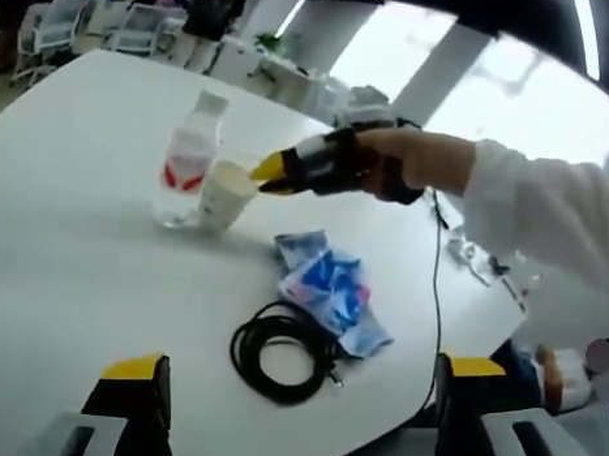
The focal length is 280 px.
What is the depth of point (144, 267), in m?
0.272
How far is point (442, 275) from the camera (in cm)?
72.4
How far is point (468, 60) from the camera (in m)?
2.060
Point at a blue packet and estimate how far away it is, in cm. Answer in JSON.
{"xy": [329, 291], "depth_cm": 32.8}
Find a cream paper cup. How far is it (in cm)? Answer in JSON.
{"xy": [224, 194], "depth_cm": 31.7}
